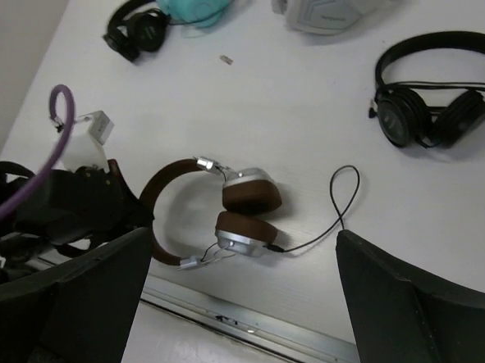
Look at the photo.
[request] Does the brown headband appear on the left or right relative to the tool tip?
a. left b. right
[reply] a. left
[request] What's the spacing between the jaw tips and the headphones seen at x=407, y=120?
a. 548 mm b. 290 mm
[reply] b. 290 mm
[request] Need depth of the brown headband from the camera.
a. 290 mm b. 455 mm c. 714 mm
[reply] b. 455 mm
